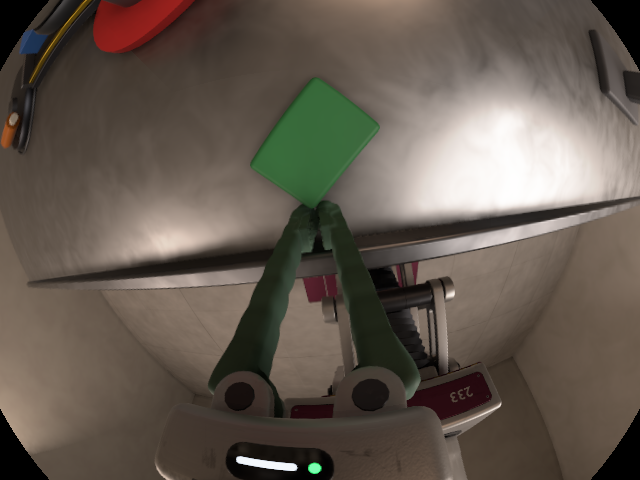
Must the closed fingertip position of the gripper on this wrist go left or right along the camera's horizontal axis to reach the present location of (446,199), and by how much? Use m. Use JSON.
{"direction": "right", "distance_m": 0.118}

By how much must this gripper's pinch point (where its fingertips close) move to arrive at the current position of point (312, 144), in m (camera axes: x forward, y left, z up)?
(-0.045, 0.002, 0.042)

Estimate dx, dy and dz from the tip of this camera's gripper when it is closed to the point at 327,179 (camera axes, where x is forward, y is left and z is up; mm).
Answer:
(-35, -7, 22)

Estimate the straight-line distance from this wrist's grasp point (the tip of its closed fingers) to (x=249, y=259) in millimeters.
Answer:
70

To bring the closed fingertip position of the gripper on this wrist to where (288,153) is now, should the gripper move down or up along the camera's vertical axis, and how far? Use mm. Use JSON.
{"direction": "up", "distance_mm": 37}

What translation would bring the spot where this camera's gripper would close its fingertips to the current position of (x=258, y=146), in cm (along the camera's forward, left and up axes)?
(-1.6, 4.6, 5.6)

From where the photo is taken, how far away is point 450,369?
12.77 inches

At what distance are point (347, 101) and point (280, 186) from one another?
7.1cm

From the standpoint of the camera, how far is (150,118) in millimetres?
136

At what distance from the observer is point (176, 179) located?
0.167 meters

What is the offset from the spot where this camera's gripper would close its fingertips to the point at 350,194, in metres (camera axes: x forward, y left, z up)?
(0.003, -0.027, 0.020)

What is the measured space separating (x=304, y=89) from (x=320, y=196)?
0.072 metres

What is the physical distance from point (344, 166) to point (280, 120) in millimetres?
51

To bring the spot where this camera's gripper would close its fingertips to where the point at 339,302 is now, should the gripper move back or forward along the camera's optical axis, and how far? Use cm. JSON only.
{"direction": "forward", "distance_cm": 20.7}

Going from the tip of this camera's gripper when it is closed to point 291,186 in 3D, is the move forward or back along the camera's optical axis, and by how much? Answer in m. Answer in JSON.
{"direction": "back", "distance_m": 0.032}

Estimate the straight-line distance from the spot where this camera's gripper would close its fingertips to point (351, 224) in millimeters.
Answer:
34

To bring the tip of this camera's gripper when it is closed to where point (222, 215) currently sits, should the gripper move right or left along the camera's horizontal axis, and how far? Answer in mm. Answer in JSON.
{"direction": "left", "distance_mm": 87}

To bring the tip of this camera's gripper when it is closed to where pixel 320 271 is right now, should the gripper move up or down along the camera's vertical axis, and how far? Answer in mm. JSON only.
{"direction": "down", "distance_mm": 44}

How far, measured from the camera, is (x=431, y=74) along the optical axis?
0.123 meters

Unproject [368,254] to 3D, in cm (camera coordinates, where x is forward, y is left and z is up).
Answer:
(17.3, -3.9, -1.2)
